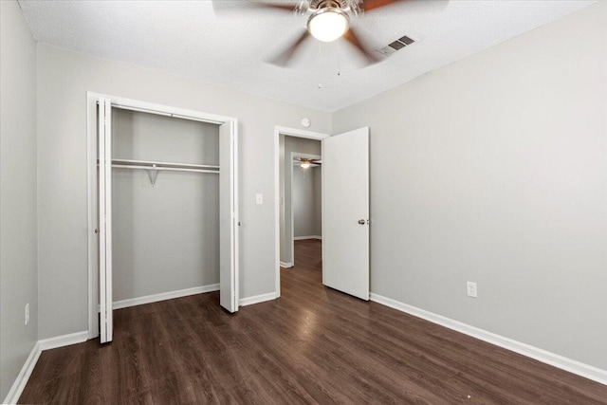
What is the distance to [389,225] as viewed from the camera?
11.1ft

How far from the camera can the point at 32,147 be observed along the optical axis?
2.21 metres

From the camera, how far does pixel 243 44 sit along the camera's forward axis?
240 cm

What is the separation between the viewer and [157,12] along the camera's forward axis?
2.00m

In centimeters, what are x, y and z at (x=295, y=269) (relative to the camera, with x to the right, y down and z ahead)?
(-14, 119, 512)

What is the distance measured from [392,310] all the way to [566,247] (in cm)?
171

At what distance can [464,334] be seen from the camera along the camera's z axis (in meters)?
2.63

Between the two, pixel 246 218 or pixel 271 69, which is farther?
pixel 246 218

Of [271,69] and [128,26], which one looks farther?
[271,69]

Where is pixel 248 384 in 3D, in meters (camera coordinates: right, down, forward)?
(-0.37, 1.21, 1.93)

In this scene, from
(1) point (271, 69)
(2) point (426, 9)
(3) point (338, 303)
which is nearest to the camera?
(2) point (426, 9)

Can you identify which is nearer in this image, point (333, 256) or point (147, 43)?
point (147, 43)

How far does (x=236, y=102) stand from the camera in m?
3.40

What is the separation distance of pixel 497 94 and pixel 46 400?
3.89m

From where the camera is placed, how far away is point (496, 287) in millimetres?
2455

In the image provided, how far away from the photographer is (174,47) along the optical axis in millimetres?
2459

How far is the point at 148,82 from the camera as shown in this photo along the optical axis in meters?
2.85

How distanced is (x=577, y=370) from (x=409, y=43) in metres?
2.71

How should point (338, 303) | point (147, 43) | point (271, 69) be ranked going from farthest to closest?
point (338, 303) → point (271, 69) → point (147, 43)

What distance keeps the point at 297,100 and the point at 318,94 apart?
0.33 metres

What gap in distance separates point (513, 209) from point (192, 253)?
11.6 feet

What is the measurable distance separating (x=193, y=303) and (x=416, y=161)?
9.91 ft

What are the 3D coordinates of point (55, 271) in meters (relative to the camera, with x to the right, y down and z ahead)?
(-2.05, 0.57, 2.40)
